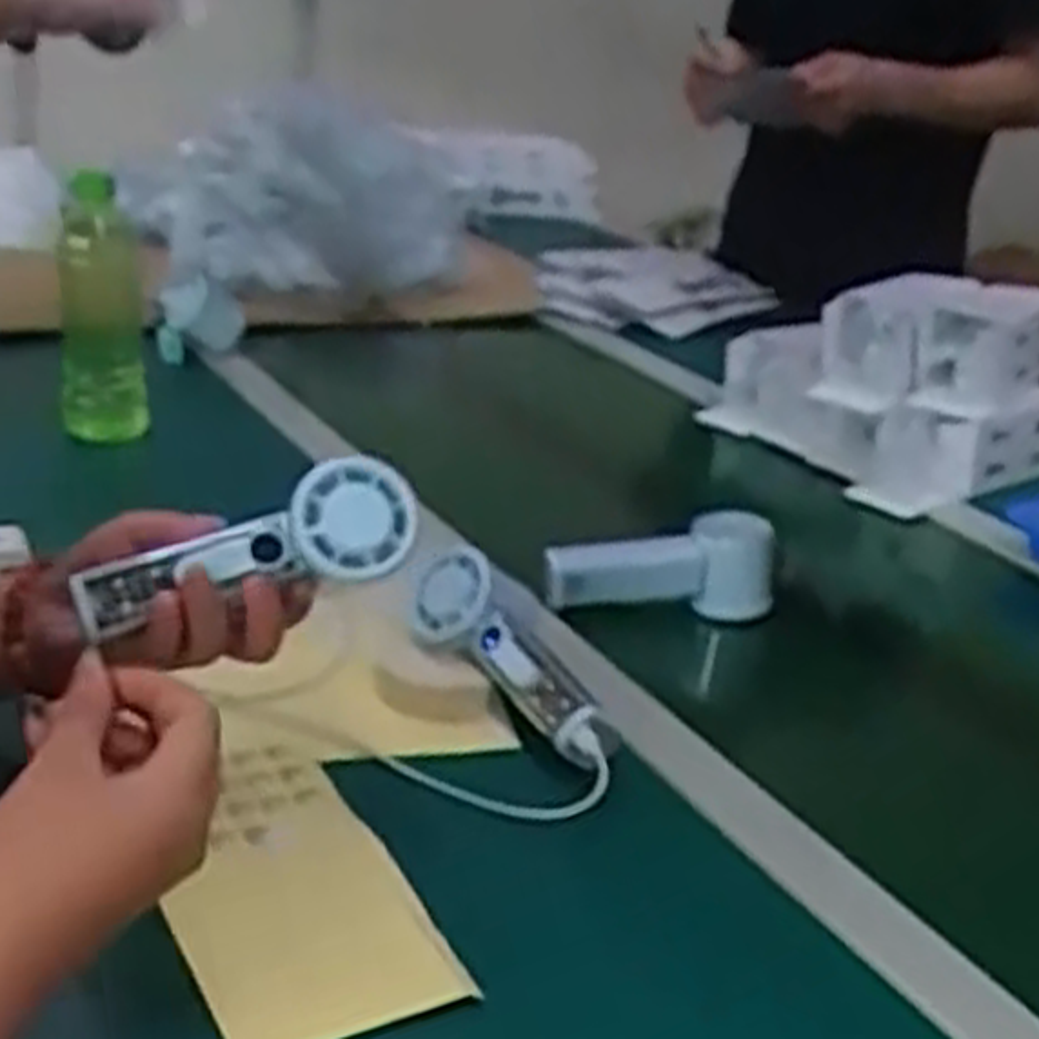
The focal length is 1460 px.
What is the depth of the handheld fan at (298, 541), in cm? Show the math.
Edges: (67, 585), (418, 500)
Actual size ≈ 16.2 cm
Apparent size = √((418 - 67)² + (585 - 500)²) = 361 px
Depth = focal length · actual size / apparent size = 1460 · 16.2 / 361 = 65.5 cm
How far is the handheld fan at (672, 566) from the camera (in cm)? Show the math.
Edges: (544, 567), (773, 567)
Actual size ≈ 15.1 cm
Apparent size = 773 - 544 = 229 px
Depth = focal length · actual size / apparent size = 1460 · 15.1 / 229 = 96.3 cm
